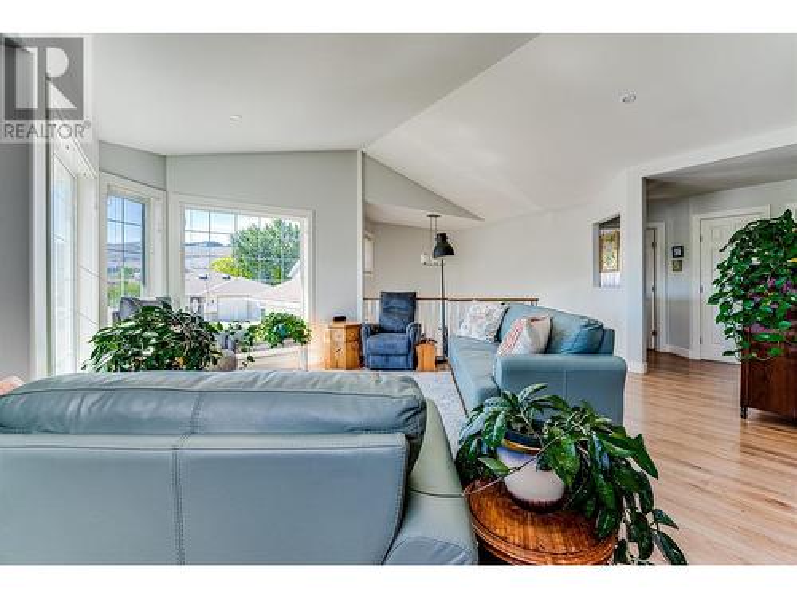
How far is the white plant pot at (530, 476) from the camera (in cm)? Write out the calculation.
Edges: (503, 440), (556, 505)
True size ≈ 19.0 cm
Size in the image = √((556 - 503)² + (505 - 440)²) = 84 px
Focal length ≈ 380 px
Distance from the camera = focal length · true size / size in the image = 380 · 19.0 / 84 = 86.0 cm
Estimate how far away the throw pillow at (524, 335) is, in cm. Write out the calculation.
Edges: (502, 339), (549, 339)
True size ≈ 31.6 cm
Size in the image = 549 - 502 = 47 px
Distance from the camera = focal length · true size / size in the image = 380 · 31.6 / 47 = 255.5 cm
